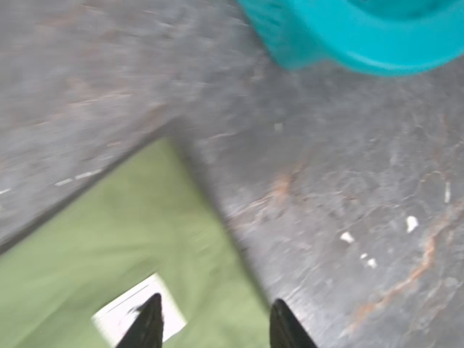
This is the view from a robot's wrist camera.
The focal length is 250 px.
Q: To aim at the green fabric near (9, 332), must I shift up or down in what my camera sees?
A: down
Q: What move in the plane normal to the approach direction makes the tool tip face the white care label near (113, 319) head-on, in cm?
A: 6.8 to the left, 7.1 down
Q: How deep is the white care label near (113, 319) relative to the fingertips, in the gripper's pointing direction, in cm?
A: 4.4
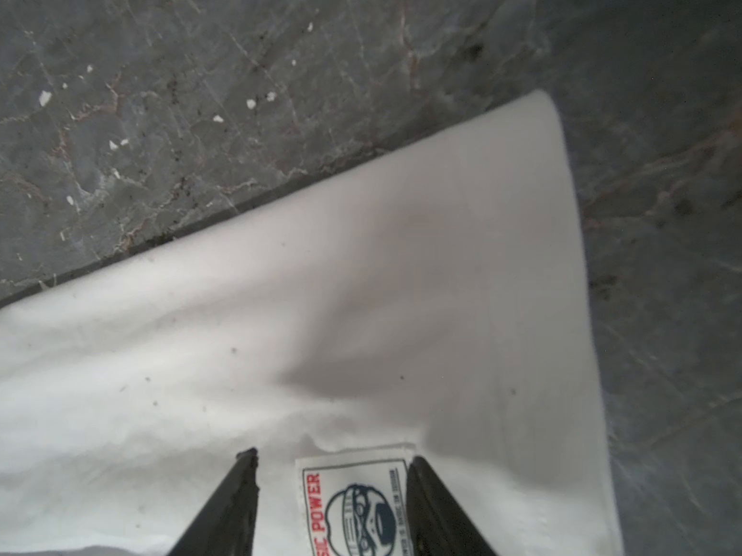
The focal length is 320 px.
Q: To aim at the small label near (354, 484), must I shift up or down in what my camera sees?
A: down
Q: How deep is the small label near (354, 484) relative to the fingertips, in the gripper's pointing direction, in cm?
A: 0.8
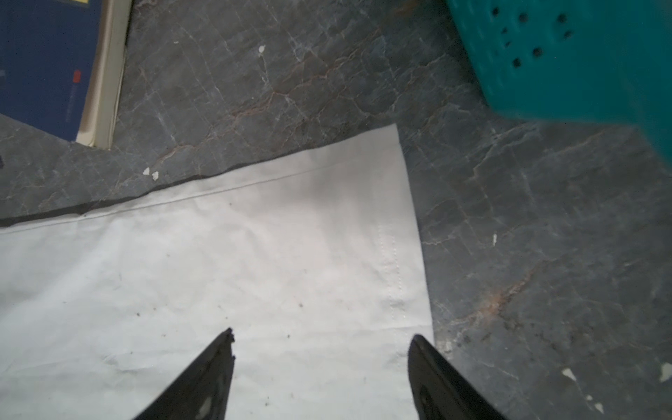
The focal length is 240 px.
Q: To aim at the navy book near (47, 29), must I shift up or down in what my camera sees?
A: up
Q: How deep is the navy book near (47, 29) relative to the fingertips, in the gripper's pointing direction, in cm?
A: 12.1
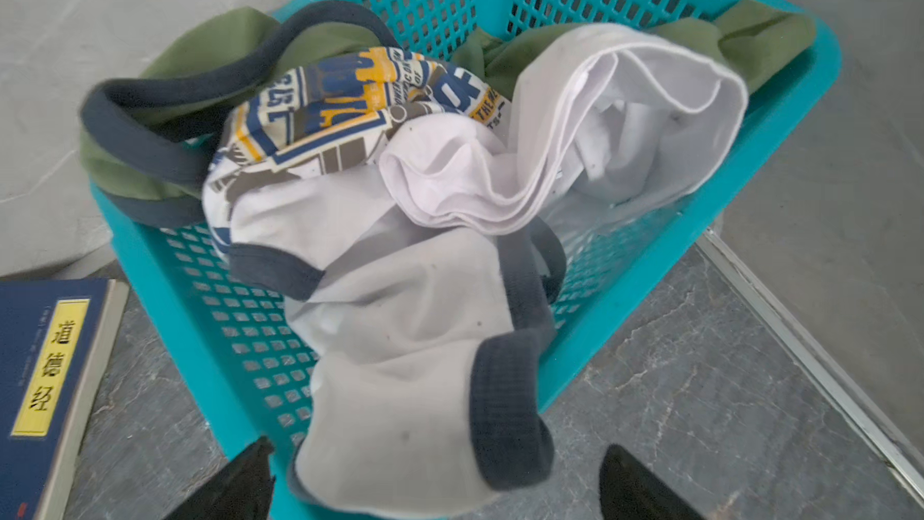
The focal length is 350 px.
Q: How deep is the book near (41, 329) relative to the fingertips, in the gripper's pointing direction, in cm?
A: 16.0
